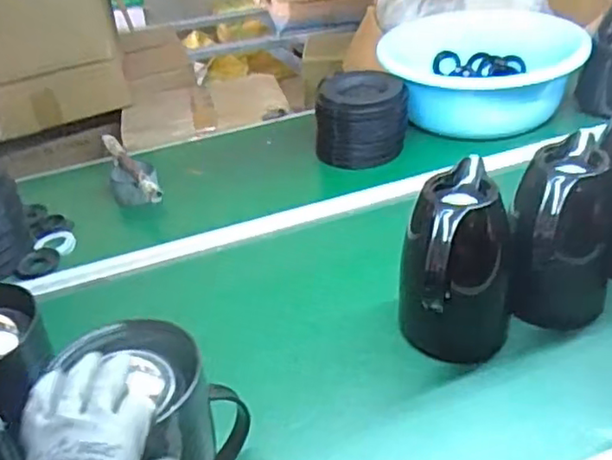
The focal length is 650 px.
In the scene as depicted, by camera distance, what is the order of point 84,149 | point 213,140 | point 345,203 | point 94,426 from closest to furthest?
point 94,426 < point 345,203 < point 213,140 < point 84,149

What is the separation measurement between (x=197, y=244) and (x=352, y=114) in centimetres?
35.3

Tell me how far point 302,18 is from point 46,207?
201.3 centimetres

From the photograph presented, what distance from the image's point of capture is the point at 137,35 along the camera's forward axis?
196.0 centimetres

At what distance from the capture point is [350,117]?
1.099 m

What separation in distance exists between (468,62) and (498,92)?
0.187 meters

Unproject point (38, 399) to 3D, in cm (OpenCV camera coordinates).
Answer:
(-19.5, 12.4, 47.0)

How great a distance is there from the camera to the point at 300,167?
1215mm

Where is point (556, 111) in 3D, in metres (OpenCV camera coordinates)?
(0.463, -0.220, 1.193)

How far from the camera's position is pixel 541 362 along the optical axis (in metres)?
0.720

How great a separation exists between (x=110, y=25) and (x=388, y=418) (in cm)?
132.6

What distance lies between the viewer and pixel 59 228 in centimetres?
103.7

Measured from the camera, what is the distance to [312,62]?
2.668 metres

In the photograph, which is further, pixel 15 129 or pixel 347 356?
pixel 15 129

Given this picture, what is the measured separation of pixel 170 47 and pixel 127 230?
102.5 cm

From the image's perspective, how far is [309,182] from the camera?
3.988ft

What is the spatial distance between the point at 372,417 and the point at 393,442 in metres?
0.035

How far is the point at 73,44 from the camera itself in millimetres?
1607

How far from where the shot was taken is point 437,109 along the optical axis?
1204 mm

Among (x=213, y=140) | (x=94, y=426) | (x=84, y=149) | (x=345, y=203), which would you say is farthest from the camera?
(x=84, y=149)

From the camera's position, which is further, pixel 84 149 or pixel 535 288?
pixel 84 149

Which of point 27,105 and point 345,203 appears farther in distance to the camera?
point 27,105

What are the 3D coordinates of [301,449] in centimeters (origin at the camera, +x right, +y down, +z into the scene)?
(-0.5, 22.5, 66.4)
